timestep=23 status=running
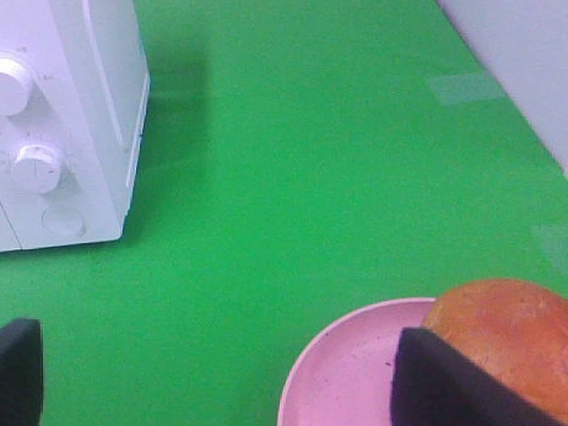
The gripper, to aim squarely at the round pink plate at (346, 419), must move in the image down.
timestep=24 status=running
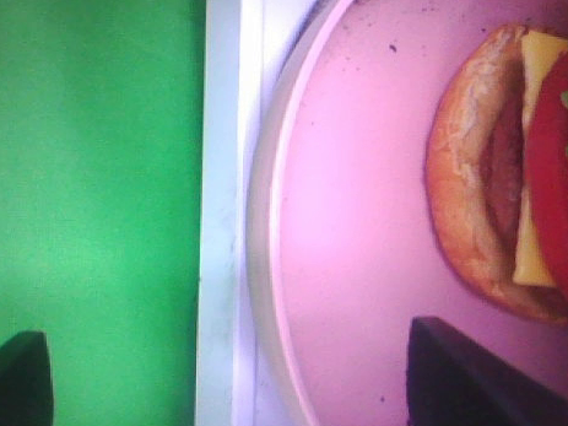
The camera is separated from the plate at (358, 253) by 220 millimeters.
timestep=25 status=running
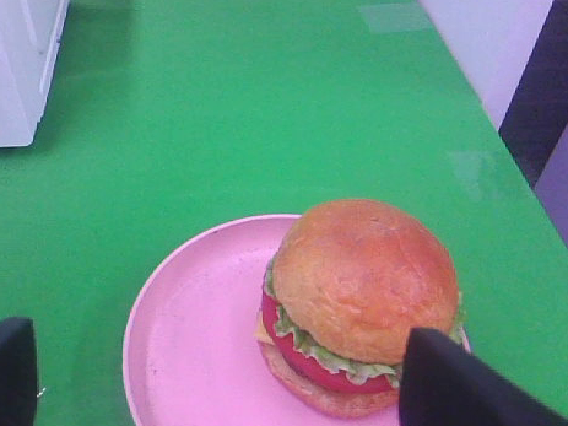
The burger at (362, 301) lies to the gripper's right.
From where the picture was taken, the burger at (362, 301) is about 279 millimeters away.
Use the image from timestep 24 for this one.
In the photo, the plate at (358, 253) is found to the right of the gripper.
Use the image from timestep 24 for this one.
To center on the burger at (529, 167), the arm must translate right.
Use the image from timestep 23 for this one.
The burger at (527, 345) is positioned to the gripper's right.
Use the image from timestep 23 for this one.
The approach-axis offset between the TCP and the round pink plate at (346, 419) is 217 millimeters.
